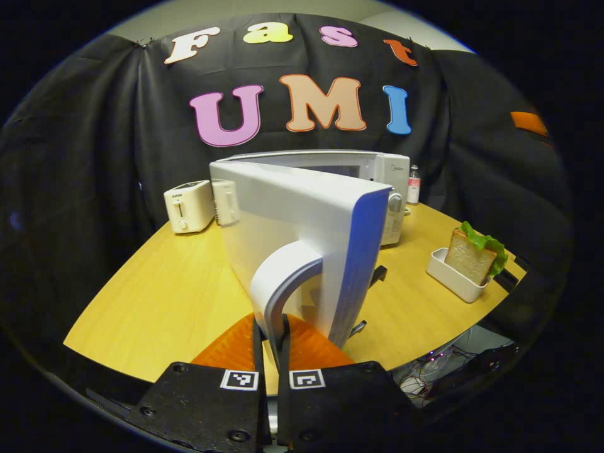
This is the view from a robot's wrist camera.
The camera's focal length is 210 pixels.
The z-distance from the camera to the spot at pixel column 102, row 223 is 17 in.
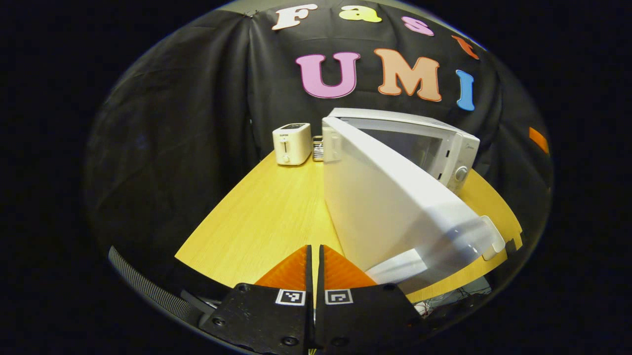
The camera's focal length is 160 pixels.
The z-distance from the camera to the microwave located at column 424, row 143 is 14 in.
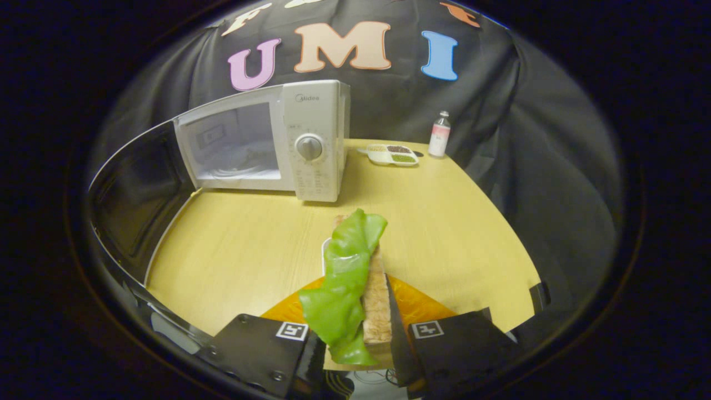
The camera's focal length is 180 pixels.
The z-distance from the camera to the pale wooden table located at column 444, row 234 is 12 in.
